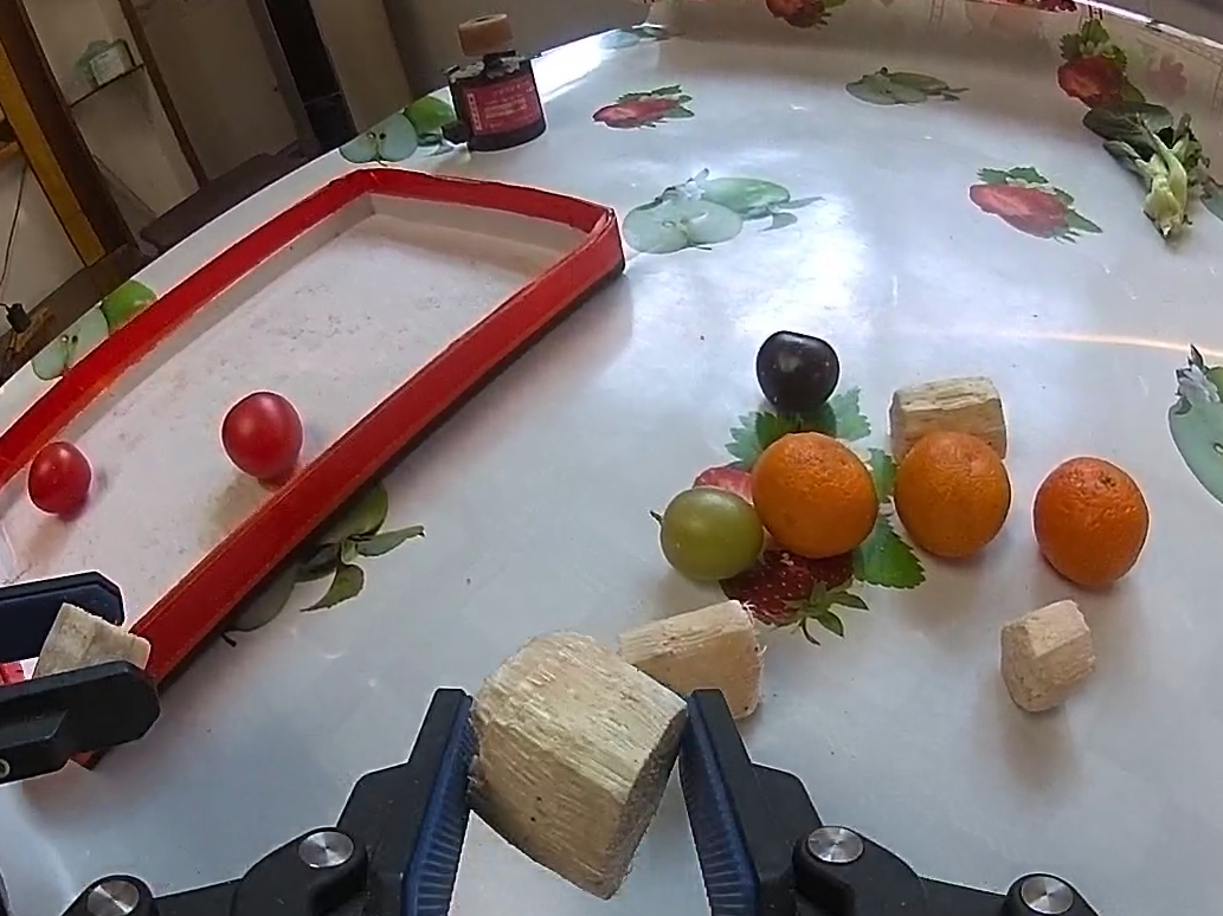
Which wording, farther from or closer to, turns 'the green round fruit @ (708, 527) is ___ the lens than the larger beige block @ (577, 735)' into a correct statement?
=> farther from
If they were exactly equal in size, which would fill less of the frame: the green round fruit @ (708, 527) or the larger beige block @ (577, 735)?
=> the green round fruit
Cropping in from just one edge, from which edge, bottom or top, would the green round fruit @ (708, 527) survive longer than the larger beige block @ (577, 735)?
=> bottom
